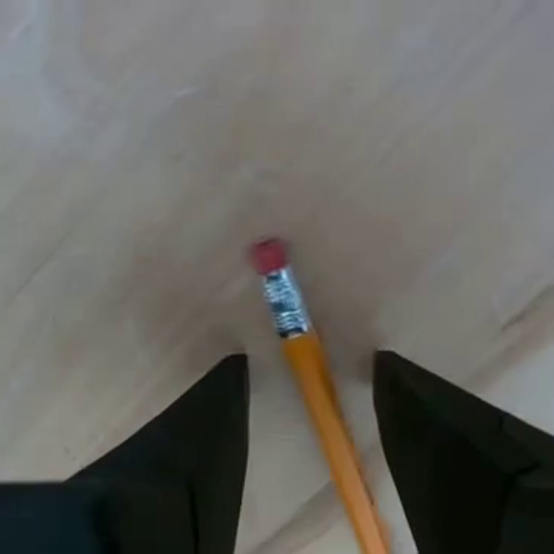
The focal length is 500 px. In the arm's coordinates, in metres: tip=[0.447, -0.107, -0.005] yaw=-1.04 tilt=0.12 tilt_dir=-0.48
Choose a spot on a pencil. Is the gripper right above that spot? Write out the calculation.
Pencil: pixel (305, 370)
Where the gripper would land: (305, 369)
Error right in the picture ≈ -0.001 m
Error up in the picture ≈ 0.003 m
Picture right, in the arm's axes = (cos(yaw), sin(yaw)) = (cos(-1.04), sin(-1.04)) = (0.506, -0.862)
Picture up, in the arm's axes = (-sin(yaw), cos(yaw)) = (0.862, 0.506)
Move = error right · picture right + error up · picture up = -0.001 · (0.506, -0.862) + 0.003 · (0.862, 0.506) = (0.002, 0.002) m
New position = tip + move = (0.447, -0.107) + (0.002, 0.002) = (0.449, -0.105) m
Distance to move = √(0.002² + 0.002²) = 0.003 m
Lined up (within 0.02 m)? 0.003 < 0.02, so yes
